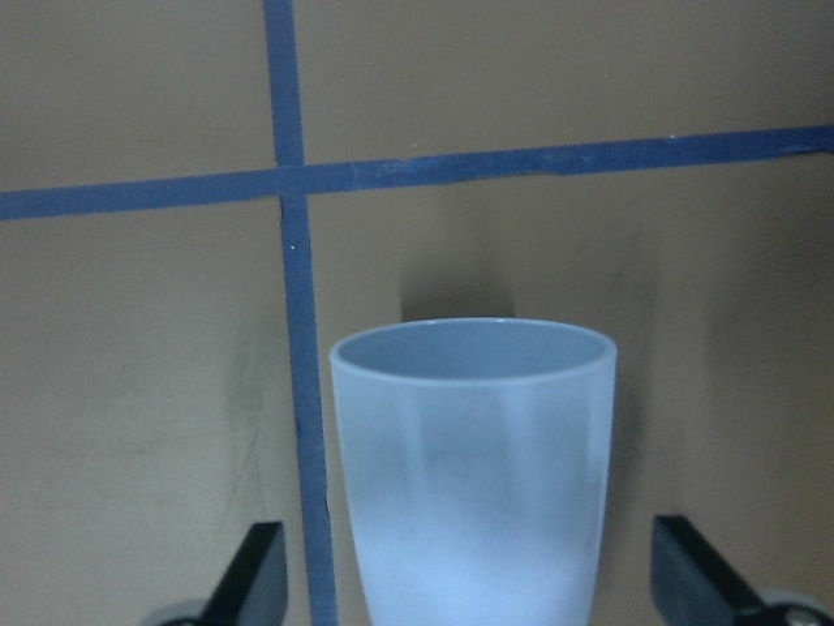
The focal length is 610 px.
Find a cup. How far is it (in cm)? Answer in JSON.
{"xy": [473, 420], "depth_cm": 17.6}
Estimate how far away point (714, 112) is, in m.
0.174
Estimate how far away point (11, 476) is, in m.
0.200
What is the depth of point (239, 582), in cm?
11.7
